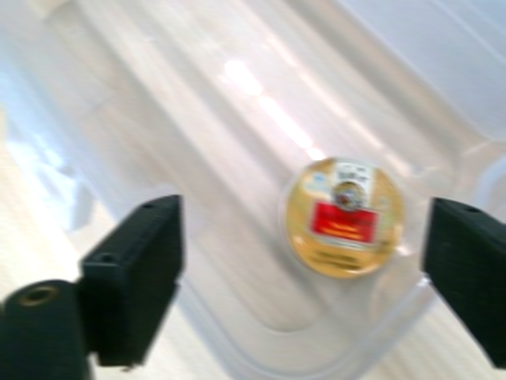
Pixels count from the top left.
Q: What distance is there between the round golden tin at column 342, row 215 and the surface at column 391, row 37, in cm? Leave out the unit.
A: 16.0
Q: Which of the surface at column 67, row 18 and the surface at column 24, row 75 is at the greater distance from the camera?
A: surface at column 67, row 18
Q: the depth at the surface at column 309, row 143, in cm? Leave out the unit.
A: 24.2
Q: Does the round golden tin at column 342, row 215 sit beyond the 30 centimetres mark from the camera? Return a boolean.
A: false
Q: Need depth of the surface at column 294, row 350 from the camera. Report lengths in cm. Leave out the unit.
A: 20.8
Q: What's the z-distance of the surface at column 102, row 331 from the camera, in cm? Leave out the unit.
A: 6.6
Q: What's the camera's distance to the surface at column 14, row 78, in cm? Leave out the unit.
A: 14.9
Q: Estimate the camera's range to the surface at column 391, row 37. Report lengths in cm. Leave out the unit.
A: 25.5
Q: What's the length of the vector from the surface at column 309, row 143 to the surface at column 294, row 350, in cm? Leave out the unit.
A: 13.6
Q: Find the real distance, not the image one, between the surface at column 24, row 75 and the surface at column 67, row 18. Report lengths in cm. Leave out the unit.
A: 16.1
